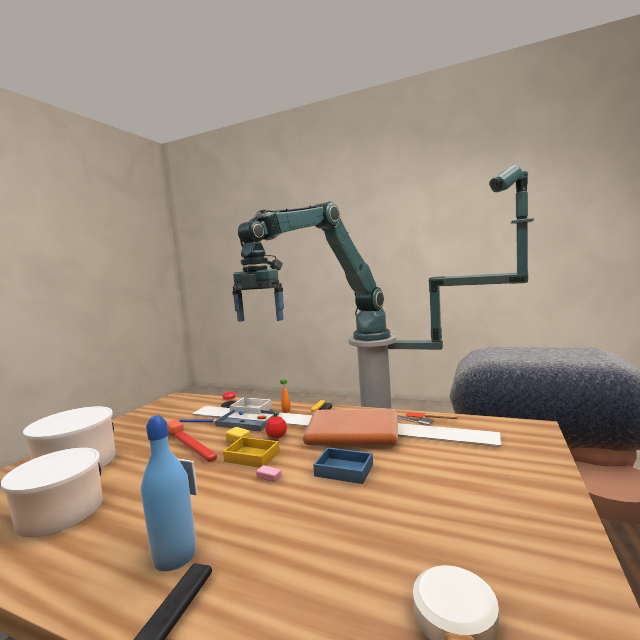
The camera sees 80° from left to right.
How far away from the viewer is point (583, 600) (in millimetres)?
484

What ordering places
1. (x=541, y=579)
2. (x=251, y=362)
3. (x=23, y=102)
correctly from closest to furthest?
(x=541, y=579), (x=23, y=102), (x=251, y=362)

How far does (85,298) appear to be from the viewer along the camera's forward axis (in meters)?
3.156

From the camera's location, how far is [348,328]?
3.441m

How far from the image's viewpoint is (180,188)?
12.915ft

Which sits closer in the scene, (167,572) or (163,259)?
(167,572)

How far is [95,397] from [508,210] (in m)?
3.630

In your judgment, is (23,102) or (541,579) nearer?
(541,579)

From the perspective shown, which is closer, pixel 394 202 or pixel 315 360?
pixel 394 202

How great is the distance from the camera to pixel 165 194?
156.40 inches

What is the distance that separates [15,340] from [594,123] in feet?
13.904

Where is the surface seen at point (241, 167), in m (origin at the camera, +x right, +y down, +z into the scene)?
(-0.748, -1.453, 3.620)

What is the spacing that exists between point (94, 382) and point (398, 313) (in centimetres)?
264.4

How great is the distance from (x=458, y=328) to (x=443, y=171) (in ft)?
4.050

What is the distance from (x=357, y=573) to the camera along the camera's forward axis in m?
0.555

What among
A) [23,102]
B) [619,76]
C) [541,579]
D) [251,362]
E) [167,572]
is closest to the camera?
[541,579]

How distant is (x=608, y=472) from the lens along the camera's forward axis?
1266 mm

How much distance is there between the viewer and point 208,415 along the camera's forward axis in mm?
1222

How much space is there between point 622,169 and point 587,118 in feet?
1.352

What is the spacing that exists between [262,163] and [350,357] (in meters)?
1.973

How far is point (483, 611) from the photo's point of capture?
0.442 meters

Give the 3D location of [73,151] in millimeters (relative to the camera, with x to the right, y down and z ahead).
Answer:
(-2003, -1369, 3086)

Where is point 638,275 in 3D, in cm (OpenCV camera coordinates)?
(214.8, -30.0, 256.2)
